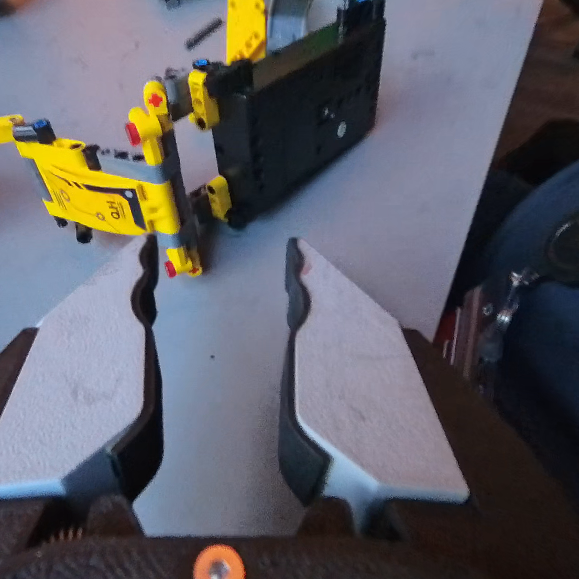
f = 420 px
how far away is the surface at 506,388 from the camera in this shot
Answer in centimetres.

21.3 cm

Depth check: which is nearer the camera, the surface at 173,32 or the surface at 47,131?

the surface at 47,131

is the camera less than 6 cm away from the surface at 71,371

no

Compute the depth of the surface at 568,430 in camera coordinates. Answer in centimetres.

19.1 cm

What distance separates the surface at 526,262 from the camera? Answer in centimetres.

22.2 cm

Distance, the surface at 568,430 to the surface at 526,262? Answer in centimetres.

7.6 cm

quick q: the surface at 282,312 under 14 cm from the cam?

no

